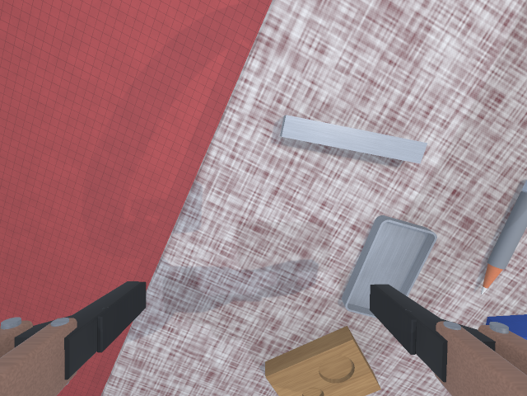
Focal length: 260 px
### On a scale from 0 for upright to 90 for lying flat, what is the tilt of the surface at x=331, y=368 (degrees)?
90

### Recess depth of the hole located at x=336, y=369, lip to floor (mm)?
4

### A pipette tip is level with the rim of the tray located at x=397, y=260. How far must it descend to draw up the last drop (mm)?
8

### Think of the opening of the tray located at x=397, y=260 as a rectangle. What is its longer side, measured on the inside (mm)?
76

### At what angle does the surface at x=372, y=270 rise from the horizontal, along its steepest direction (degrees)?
0

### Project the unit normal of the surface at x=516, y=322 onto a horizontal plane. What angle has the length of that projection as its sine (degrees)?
90

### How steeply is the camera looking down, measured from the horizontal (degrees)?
74

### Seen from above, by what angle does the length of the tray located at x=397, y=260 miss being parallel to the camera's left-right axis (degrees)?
74

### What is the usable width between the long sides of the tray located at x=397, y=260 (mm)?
40

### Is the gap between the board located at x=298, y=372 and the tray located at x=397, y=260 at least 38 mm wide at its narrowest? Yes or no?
no

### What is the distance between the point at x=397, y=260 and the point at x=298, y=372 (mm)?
121

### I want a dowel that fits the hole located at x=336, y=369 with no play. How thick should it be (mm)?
29

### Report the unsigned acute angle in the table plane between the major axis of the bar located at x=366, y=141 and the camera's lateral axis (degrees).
11

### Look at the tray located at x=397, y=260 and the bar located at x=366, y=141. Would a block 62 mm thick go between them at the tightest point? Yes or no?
no

